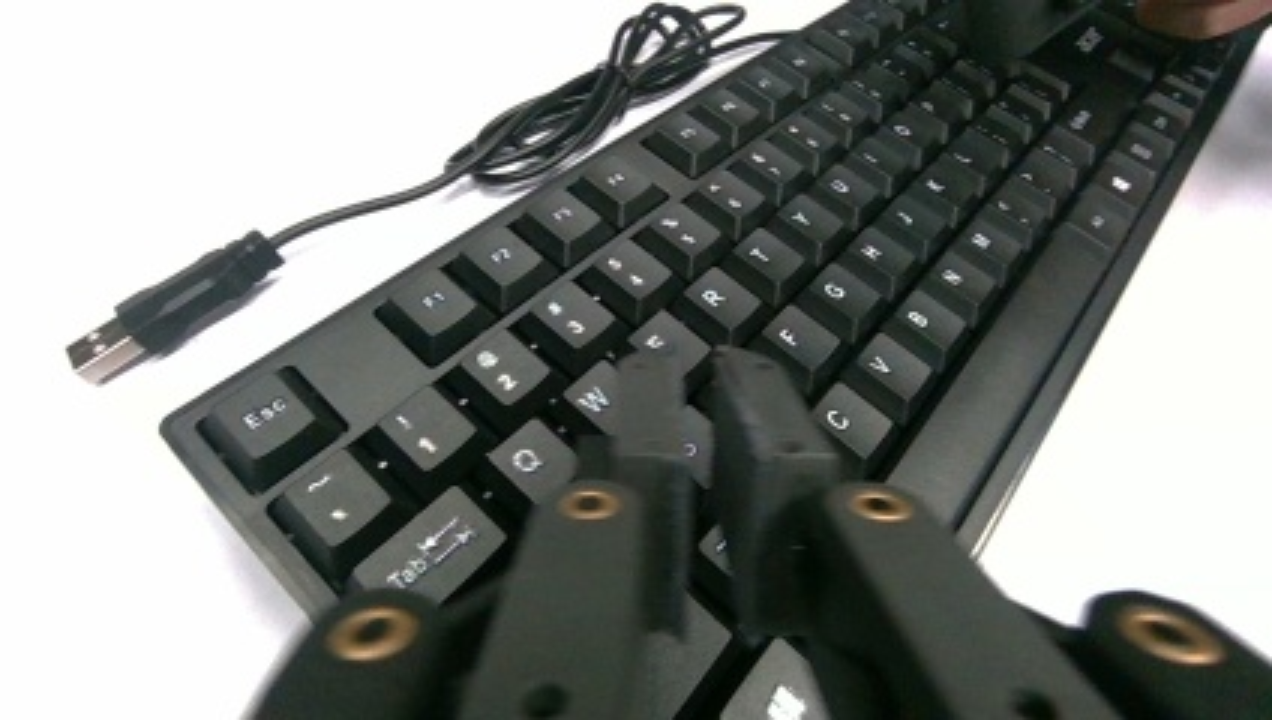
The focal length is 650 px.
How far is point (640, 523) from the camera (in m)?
0.067
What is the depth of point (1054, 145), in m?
0.204
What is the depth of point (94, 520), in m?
0.123
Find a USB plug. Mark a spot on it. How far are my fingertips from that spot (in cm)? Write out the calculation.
Where the fingertips would meet: at (691, 403), depth ≈ 11.4 cm
USB plug: at (157, 319), depth ≈ 13.9 cm
Ahead = object depth - fingertip depth = 13.9 - 11.4 = 2.5 cm
Right of the fingertips ≈ -11.3 cm
Down from the fingertips ≈ -1.6 cm
Distance = √(ahead² + right² + down²) = √(2.5² + (-11.3)² + (-1.6)²) = 11.7 cm
